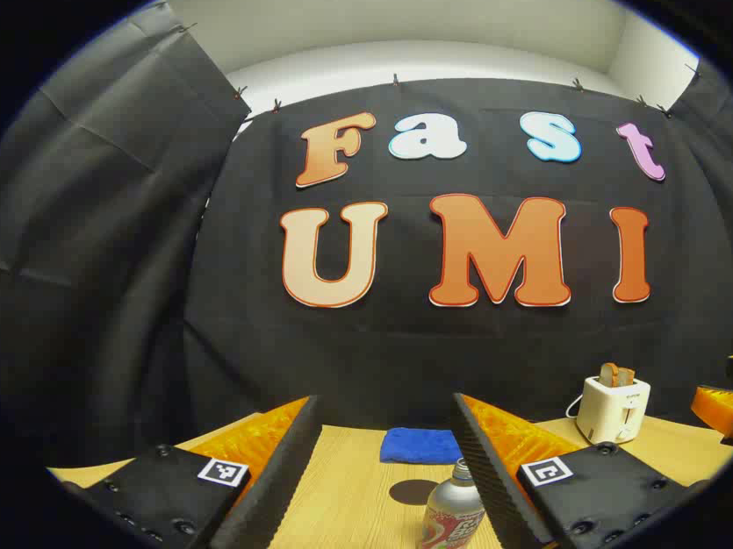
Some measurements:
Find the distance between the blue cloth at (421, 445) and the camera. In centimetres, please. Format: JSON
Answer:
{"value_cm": 46.5}
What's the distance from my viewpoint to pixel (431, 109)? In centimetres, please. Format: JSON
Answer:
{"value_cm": 84.3}
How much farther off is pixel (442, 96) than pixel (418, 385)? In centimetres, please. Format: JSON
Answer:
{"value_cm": 24.7}
